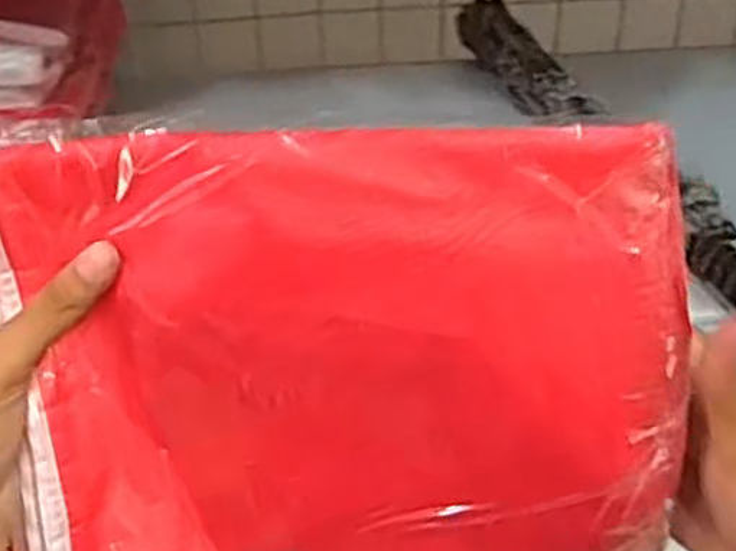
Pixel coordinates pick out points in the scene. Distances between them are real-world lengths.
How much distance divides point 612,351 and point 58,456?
8.02 inches

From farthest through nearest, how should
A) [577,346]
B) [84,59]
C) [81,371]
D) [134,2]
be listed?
[134,2], [84,59], [81,371], [577,346]

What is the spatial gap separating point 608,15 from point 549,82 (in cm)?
17.3

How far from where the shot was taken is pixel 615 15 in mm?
812

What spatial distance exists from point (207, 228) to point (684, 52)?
61.4 cm

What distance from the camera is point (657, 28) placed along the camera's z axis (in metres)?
0.822

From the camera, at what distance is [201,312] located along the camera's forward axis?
363 millimetres

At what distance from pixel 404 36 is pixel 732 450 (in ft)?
1.799

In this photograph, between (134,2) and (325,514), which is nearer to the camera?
(325,514)

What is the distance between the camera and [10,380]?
34.5 cm

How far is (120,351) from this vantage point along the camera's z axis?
369 mm

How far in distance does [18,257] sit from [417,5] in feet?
1.704

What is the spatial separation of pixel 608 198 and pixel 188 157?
0.460 ft

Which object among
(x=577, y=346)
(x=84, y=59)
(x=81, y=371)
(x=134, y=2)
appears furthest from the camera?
(x=134, y=2)

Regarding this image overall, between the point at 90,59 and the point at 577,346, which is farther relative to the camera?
the point at 90,59

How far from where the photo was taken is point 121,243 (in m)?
0.353

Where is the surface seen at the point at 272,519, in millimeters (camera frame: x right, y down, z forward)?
(-39, 98, 399)

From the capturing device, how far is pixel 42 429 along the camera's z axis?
36.3 centimetres

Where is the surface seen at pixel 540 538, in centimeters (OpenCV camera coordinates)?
(6.4, 9.8, 37.3)

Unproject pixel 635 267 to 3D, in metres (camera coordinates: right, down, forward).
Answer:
(0.086, -0.003, 0.321)

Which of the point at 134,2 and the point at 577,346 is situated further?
the point at 134,2

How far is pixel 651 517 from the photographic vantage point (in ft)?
1.182

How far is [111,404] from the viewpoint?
375 millimetres
